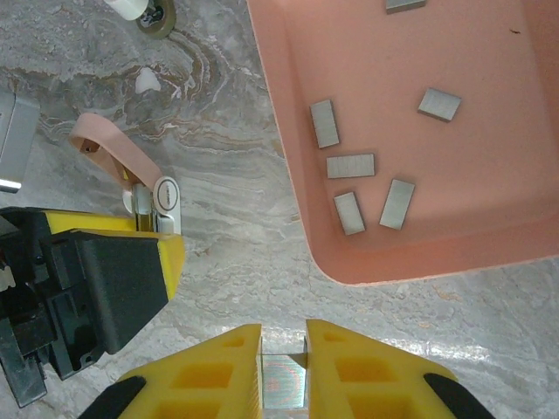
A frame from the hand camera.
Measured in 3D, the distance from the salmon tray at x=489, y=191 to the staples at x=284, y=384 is 147 mm.
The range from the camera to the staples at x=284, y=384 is 95 mm.
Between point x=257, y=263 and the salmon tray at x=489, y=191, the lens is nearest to the salmon tray at x=489, y=191.
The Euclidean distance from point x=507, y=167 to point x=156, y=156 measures 216 mm.
